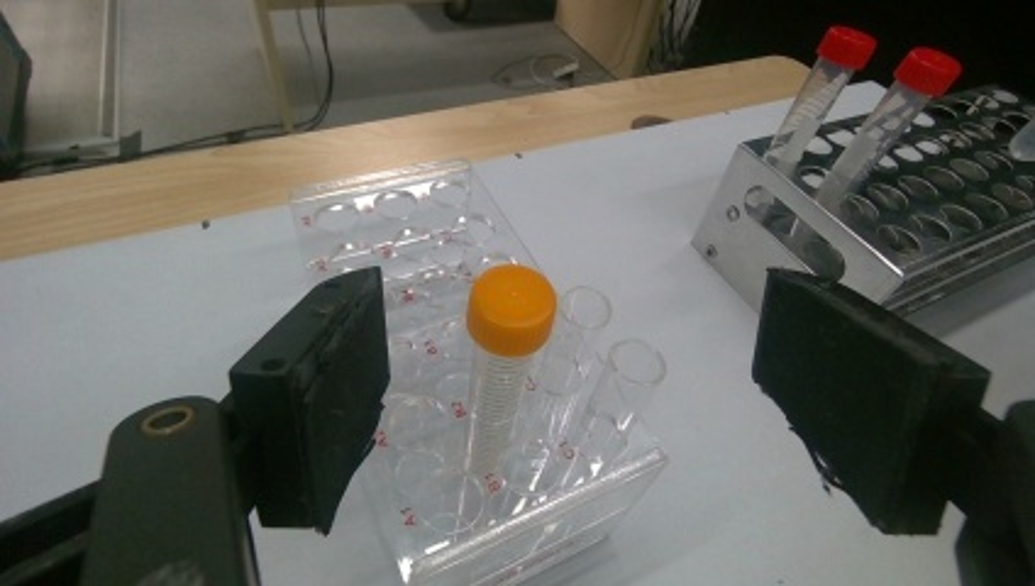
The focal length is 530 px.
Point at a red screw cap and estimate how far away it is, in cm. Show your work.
Location: (845, 47)
Opposite edges: (827, 36), (868, 57)
Size in the image = √((868 - 827)² + (57 - 36)²) = 46 px
Real size ≈ 2.0 cm
Distance from the camera = focal length · real size / size in the image = 530 · 2.0 / 46 = 23.0 cm
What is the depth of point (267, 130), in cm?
151.8
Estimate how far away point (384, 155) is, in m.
0.39
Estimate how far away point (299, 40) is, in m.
1.85
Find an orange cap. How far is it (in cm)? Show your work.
Location: (511, 306)
Opposite edges: (501, 356), (519, 267)
Size in the image = √((519 - 501)² + (356 - 267)²) = 91 px
Real size ≈ 2.2 cm
Distance from the camera = focal length · real size / size in the image = 530 · 2.2 / 91 = 12.8 cm
